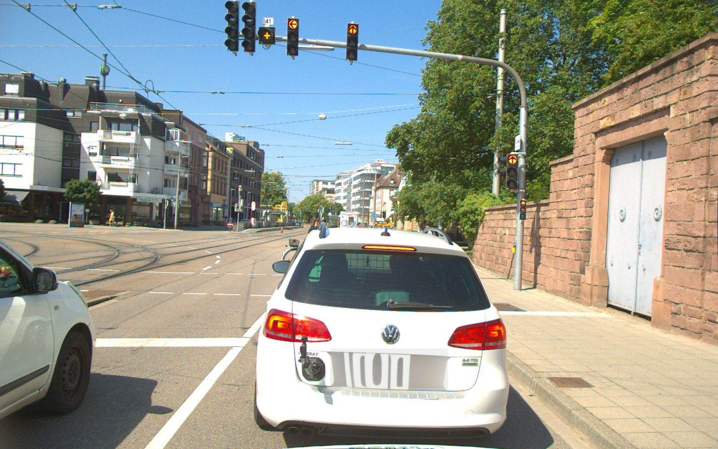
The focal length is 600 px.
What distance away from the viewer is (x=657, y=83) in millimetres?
9483

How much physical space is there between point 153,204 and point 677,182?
69.8 metres

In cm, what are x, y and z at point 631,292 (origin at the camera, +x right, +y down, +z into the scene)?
(469, 119, 1064)

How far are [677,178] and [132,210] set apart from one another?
68925 mm

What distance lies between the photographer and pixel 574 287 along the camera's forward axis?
1249cm

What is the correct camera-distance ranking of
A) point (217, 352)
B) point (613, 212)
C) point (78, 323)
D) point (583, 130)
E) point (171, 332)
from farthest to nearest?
point (583, 130) → point (613, 212) → point (171, 332) → point (217, 352) → point (78, 323)

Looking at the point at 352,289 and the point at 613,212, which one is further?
the point at 613,212

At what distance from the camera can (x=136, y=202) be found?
7131 cm

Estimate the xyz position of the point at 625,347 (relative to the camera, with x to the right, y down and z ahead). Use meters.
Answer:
(3.12, 1.44, 7.21)

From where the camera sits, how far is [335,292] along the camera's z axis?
3733mm

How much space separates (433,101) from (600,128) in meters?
16.1

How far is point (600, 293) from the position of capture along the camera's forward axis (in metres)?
11.5

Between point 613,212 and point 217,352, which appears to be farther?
point 613,212

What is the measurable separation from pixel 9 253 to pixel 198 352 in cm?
298

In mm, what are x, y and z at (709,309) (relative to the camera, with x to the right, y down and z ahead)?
(4526, 1112, 7938)

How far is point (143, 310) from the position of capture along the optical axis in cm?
970

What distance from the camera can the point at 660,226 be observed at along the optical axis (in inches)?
385

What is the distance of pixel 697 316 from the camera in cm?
813

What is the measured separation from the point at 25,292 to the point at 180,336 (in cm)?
375

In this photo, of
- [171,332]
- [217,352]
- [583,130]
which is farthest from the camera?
[583,130]

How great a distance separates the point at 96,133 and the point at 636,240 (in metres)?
69.8

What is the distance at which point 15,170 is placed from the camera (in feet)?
209

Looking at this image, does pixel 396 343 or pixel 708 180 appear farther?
pixel 708 180
